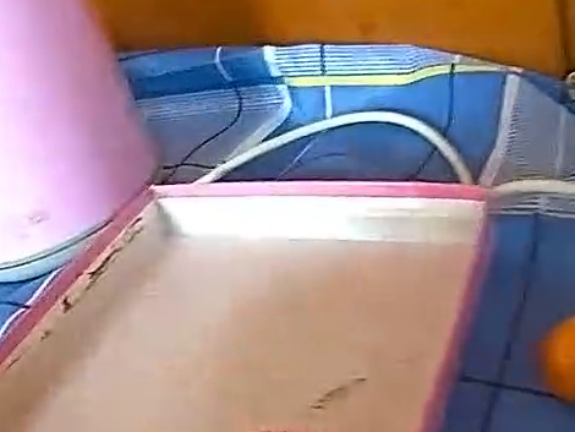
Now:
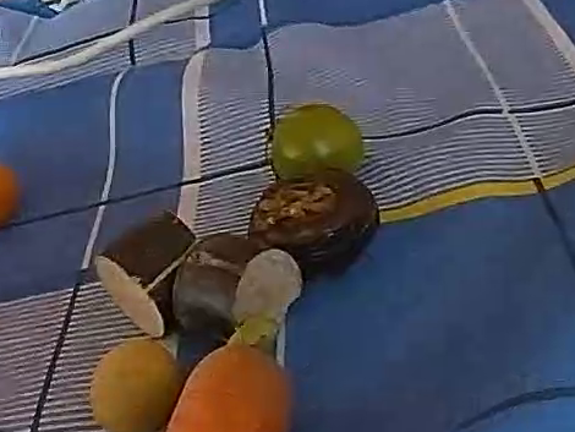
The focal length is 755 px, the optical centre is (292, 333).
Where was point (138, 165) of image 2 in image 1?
out of view
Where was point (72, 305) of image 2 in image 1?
out of view
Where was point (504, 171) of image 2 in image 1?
out of view
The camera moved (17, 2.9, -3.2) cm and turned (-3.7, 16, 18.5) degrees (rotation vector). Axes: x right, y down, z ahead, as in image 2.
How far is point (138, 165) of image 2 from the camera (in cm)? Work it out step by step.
In image 1: out of view, so can't triangulate
Depth ~ 31.7 cm
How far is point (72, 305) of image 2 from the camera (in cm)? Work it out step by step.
In image 1: out of view, so can't triangulate
Depth ~ 26.7 cm
